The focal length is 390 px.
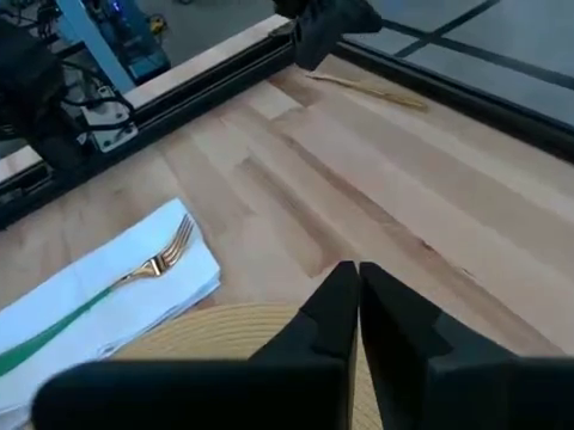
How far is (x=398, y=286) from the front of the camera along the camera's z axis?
8.5 cm

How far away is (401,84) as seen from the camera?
0.442 m

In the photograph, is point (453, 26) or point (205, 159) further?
point (453, 26)

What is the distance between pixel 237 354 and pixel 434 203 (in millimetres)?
197

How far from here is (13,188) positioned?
0.518 metres

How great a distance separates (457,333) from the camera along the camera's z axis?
0.205 feet

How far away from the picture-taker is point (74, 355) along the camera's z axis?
32.1 cm

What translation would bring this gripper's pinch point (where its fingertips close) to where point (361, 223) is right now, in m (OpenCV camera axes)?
(0.043, -0.011, 0.221)

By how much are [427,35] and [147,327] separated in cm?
210.1

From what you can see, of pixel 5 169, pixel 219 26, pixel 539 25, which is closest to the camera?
pixel 5 169

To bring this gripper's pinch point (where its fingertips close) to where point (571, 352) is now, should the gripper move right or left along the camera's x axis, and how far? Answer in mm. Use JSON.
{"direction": "right", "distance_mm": 149}

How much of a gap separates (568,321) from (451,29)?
2.090 meters

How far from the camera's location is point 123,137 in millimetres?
514

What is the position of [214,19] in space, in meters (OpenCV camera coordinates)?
(-0.508, -1.391, 2.823)

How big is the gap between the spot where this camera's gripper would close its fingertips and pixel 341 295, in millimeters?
29

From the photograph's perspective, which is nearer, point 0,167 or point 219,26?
point 0,167

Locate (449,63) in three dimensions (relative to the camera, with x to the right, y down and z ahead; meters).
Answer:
(0.747, -0.697, 1.724)

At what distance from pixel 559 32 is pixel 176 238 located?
2.012 metres

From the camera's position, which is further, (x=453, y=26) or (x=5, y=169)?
(x=453, y=26)

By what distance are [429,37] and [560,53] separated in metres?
0.626

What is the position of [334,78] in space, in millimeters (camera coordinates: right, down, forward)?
(62, -177, 499)

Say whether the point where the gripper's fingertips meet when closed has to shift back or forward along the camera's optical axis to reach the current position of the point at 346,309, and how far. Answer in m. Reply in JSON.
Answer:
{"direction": "back", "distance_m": 0.035}

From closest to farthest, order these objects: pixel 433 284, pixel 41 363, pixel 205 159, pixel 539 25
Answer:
pixel 433 284
pixel 41 363
pixel 205 159
pixel 539 25

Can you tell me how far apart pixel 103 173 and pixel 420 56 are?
1754mm

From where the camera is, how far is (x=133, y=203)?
17.63 inches

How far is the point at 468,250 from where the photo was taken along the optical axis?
0.922ft

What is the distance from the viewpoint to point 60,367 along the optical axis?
31.8 cm
